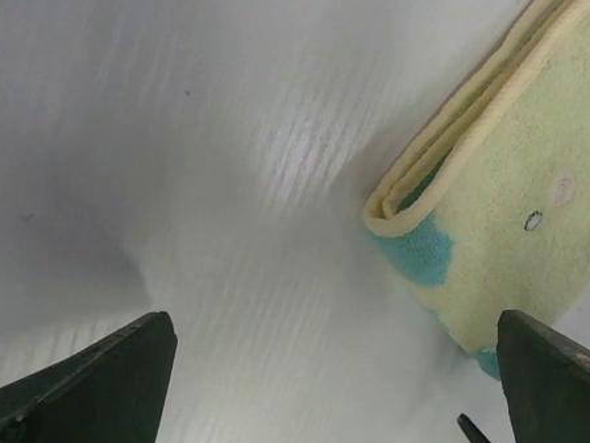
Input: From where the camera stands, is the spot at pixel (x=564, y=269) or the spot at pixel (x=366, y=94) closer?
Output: the spot at pixel (x=366, y=94)
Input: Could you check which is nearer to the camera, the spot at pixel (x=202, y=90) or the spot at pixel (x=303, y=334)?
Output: the spot at pixel (x=202, y=90)
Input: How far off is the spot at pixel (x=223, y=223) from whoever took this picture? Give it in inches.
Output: 6.4 inches
